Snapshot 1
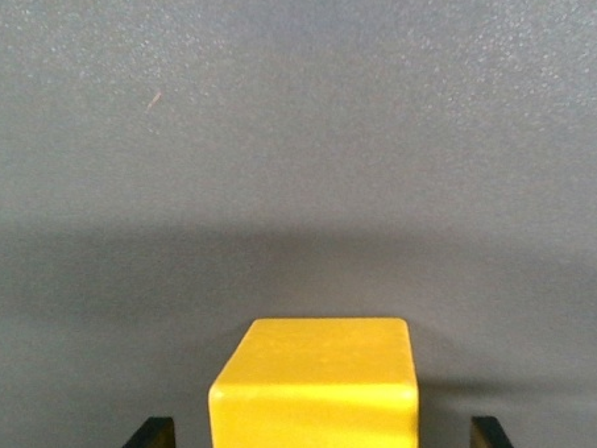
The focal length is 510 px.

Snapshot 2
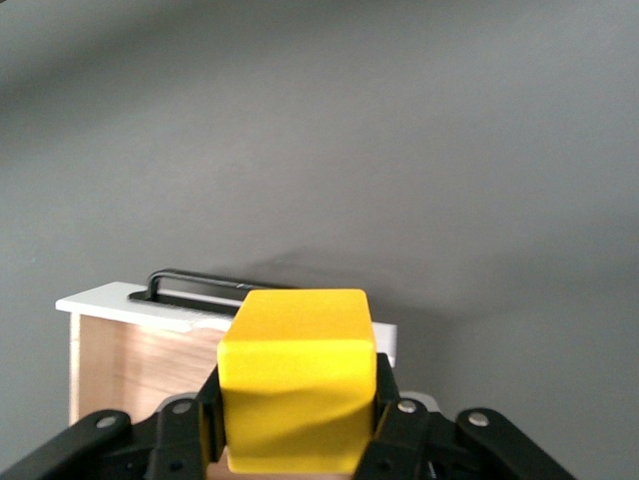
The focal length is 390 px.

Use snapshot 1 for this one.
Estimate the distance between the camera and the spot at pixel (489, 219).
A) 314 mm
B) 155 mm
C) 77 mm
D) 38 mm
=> B)
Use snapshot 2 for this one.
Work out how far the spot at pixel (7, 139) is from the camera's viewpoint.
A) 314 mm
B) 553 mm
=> B)
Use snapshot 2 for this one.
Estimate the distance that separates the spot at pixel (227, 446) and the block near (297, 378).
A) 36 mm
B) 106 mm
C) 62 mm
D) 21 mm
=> A)
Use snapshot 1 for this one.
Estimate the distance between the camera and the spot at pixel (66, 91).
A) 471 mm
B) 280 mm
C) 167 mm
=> C)
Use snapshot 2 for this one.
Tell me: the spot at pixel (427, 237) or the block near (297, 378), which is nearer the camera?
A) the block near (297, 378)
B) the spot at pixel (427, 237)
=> A)
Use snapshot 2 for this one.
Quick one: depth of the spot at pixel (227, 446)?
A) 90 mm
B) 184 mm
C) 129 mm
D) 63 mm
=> C)
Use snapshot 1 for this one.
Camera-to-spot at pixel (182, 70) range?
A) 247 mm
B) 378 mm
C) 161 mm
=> C)
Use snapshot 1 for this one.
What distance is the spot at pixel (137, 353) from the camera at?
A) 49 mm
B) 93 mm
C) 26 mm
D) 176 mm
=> D)
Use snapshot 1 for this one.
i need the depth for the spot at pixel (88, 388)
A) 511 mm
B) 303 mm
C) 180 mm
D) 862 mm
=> C)
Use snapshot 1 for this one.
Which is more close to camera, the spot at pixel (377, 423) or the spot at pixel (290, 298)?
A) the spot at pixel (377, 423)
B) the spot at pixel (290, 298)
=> A)
